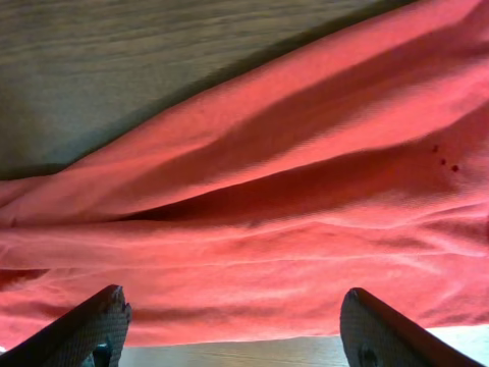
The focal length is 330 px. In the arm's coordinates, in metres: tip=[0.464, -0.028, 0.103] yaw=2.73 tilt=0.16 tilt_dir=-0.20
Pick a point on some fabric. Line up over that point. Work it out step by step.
Fabric: at (355, 169)
Going straight down, the gripper lands at: (262, 167)
Gap right in the picture ≈ 0.051 m
Gap up in the picture ≈ -0.001 m
Picture right, in the arm's axes = (cos(yaw), sin(yaw)) = (cos(2.73), sin(2.73)) = (-0.916, 0.400)
Picture up, in the arm's axes = (-sin(yaw), cos(yaw)) = (-0.400, -0.916)
Move = gap right * picture right + gap up * picture up = 0.051 * (-0.916, 0.400) + (-0.001) * (-0.400, -0.916) = (-0.046, 0.021) m
New position = tip + move = (0.464, -0.028) + (-0.046, 0.021) = (0.418, -0.007) m
Length of the move = sqrt((-0.046)^2 + 0.021^2) = 0.051 m
Lined up to begin with (within 0.02 m)? 0.051 >= 0.02, so no
